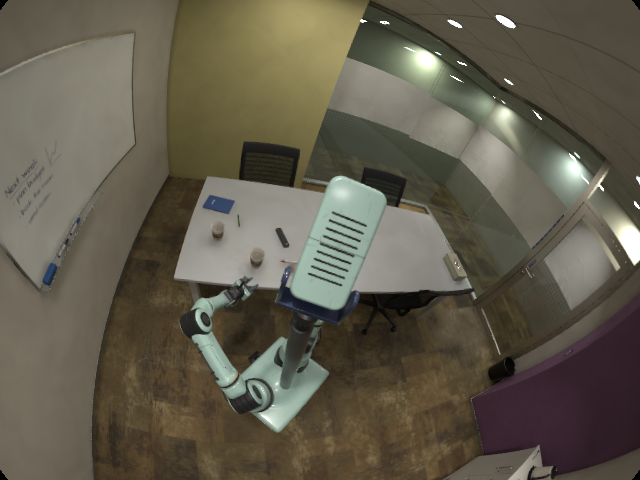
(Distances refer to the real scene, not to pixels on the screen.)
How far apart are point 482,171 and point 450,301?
1993mm

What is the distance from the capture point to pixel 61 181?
0.729 meters

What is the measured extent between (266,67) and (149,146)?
1468 mm

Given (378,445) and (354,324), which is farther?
(354,324)

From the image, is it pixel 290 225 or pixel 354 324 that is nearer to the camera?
pixel 290 225

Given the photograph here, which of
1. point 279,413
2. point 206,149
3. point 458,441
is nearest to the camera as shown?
point 279,413

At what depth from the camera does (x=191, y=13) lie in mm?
1310

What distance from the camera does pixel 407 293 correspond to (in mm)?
1503

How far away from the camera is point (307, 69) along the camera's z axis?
80.17 inches

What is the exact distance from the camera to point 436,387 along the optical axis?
188.9 centimetres

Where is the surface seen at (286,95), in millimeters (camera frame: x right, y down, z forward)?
(-364, -1570, 2234)

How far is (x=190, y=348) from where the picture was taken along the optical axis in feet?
5.059

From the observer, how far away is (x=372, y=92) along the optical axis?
2517 mm

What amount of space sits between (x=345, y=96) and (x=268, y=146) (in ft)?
4.502

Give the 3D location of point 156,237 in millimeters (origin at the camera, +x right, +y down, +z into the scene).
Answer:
(-1707, -26, 2073)

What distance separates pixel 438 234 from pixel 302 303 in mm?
2288

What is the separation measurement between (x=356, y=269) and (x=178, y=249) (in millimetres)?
2256

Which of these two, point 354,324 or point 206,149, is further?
point 206,149

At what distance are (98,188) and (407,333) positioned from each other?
3.059m

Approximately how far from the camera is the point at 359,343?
2042 millimetres

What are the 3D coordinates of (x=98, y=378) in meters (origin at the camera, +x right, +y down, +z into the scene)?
(-1.719, 1.075, 1.031)

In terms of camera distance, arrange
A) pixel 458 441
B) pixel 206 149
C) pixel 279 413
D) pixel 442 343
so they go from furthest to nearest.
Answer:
1. pixel 206 149
2. pixel 442 343
3. pixel 458 441
4. pixel 279 413

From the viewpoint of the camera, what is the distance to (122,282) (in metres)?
1.631
